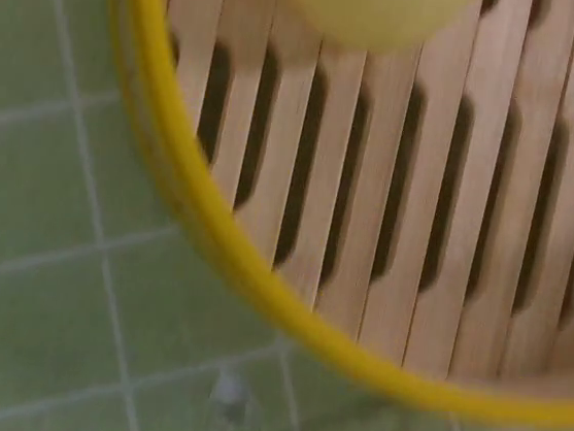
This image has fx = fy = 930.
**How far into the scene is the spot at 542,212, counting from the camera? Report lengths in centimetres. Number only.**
28.9

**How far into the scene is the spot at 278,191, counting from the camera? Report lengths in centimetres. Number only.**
26.6

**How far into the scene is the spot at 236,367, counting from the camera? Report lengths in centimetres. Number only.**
28.7

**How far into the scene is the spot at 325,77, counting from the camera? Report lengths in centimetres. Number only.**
26.6

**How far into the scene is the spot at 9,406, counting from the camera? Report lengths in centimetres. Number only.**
26.9

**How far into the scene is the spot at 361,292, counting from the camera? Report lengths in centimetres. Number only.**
27.3

